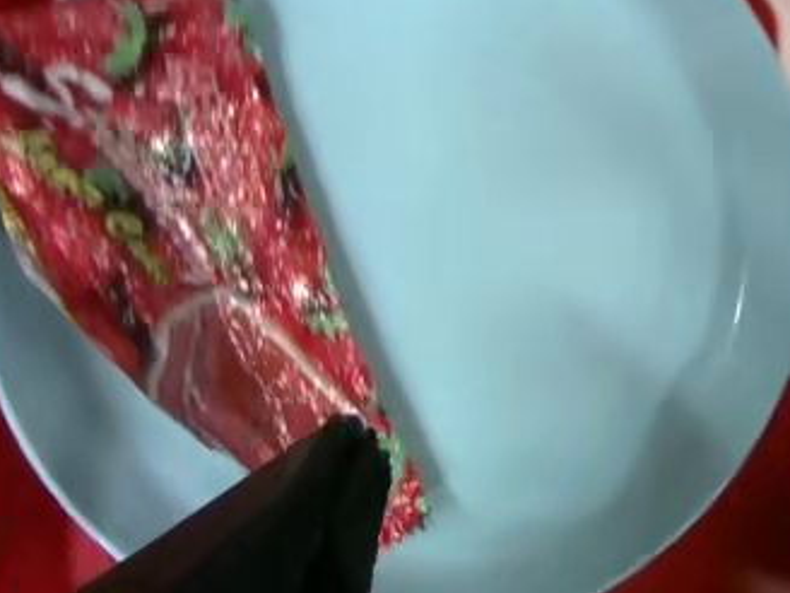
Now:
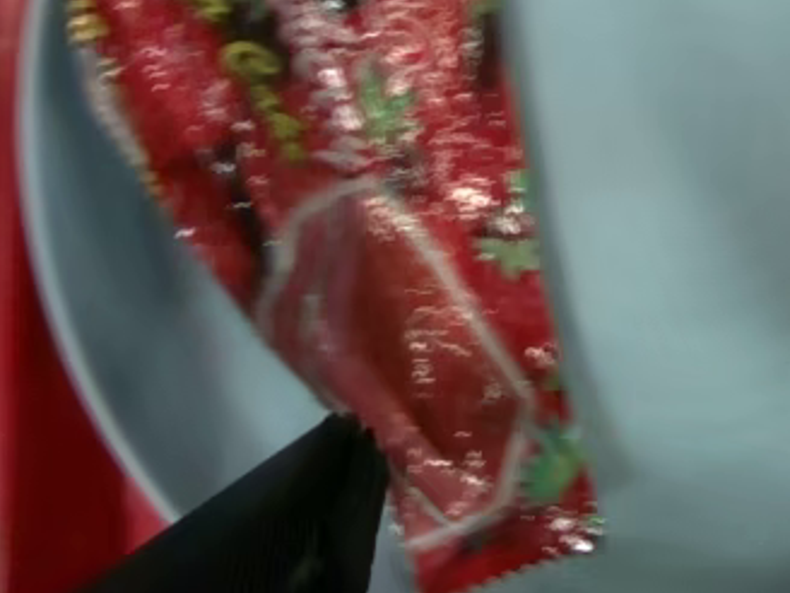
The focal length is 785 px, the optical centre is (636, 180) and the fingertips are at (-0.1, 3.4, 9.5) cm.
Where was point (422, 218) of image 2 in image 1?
[262, 309]
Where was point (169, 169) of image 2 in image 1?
[77, 304]
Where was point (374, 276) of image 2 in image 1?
[232, 352]
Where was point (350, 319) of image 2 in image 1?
[218, 383]
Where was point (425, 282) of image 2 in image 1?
[270, 351]
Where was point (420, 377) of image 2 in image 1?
[275, 417]
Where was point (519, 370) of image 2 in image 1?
[348, 401]
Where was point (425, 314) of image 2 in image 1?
[273, 373]
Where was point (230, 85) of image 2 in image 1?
[112, 244]
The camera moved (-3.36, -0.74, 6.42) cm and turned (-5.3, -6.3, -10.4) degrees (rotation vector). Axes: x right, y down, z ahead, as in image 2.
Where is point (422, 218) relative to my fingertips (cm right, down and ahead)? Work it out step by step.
Match in image 1: (262, 309)
Lens distortion: small
With the camera's turn undone = (262, 309) rotated by (5.3, 6.3, 10.4) degrees = (355, 173)
Parallax in x = 355 - 422 = -67 px
Pixels from centre = 355 - 636 = -281 px
Depth = (focal length * move right - pixels from centre * move ahead) / parallax = (785 * (-3.36) - (-281) * 6.42) / (-67) = (-2637.6 - (-1804.02)) / (-67) = -833.58 / (-67) = 12.4 cm
Right of the camera = (x - centre x) * depth / focal length = (422 - 636) * 12.4 / 785 = -3.4 cm
Down from the camera = (y - centre y) * depth / focal length = (218 - 180) * 12.4 / 785 = 0.6 cm
Offset = (right, down, depth) - fingertips = (-3.4, 0.6, 12.4) - (-0.1, 3.4, 9.5) = (-3.3, -2.8, 2.9) cm
Between the fingers? no
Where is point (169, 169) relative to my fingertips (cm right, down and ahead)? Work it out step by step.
Match in image 1: (77, 304)
Lens distortion: small
With the camera's turn undone = (77, 304) rotated by (5.3, 6.3, 10.4) degrees = (194, 137)
Parallax in y = 137 - 169 = -32 px
Pixels from centre = 137 - 180 = -43 px
Depth = (focal length * move down - pixels from centre * move ahead) / parallax = (785 * (-0.74) - (-43) * 6.42) / (-32) = (-580.9 - (-276.06)) / (-32) = -304.84 / (-32) = 9.5 cm
Right of the camera = (x - centre x) * depth / focal length = (169 - 636) * 9.5 / 785 = -5.7 cm
Down from the camera = (y - centre y) * depth / focal length = (169 - 180) * 9.5 / 785 = -0.1 cm
Offset = (right, down, depth) - fingertips = (-5.7, -0.1, 9.5) - (-0.1, 3.4, 9.5) = (-5.6, -3.5, 0.0) cm
Between the fingers? no
